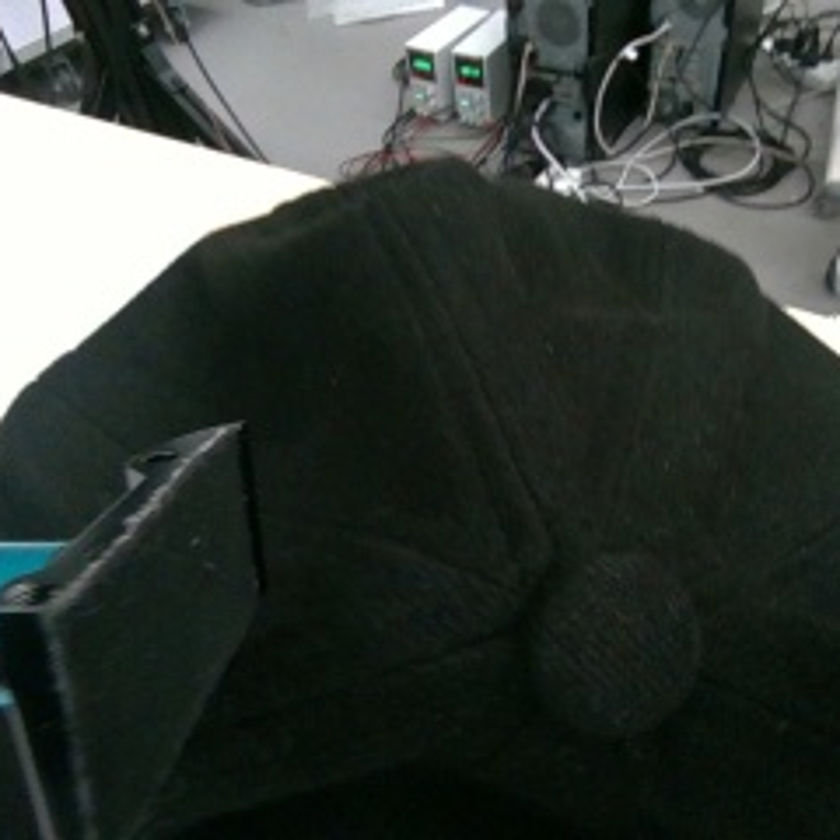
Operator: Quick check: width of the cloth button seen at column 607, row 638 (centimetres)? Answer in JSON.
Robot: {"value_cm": 1.8}
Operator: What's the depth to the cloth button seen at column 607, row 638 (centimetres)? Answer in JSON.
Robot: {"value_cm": 7.9}
